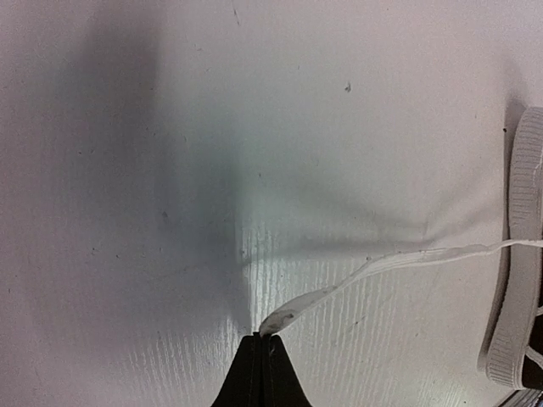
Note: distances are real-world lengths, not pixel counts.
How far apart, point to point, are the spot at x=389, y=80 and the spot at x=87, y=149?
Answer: 146 millimetres
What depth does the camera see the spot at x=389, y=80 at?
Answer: 134 millimetres
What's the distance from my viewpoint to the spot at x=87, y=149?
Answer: 99 millimetres
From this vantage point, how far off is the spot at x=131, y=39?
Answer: 100 millimetres
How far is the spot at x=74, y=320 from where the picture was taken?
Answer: 100 millimetres
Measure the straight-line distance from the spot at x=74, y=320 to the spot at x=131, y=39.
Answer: 123 millimetres
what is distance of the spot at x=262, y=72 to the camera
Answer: 116 millimetres
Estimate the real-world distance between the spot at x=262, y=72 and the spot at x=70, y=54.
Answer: 85 millimetres
